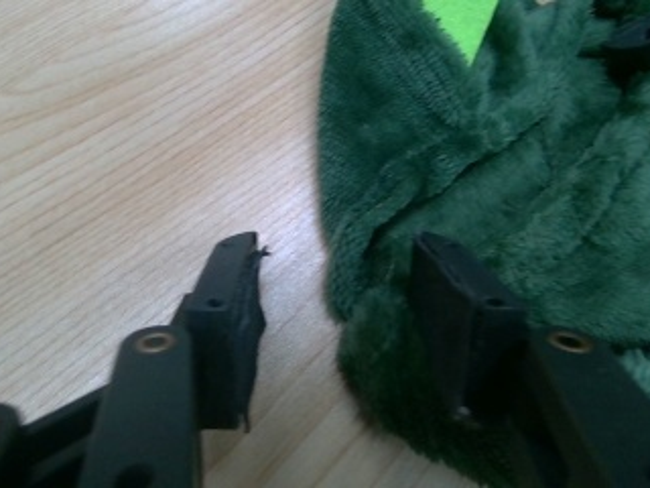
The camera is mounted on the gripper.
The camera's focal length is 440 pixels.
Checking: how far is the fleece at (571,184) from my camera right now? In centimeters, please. Around 10.8 cm.
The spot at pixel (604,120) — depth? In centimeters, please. Around 12.4 cm.
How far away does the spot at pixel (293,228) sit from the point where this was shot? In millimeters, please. Around 115 mm.
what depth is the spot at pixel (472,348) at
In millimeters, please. Around 72 mm.
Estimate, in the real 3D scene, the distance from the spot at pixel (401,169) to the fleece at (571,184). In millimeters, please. Around 41 mm.
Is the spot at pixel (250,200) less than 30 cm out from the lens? Yes.
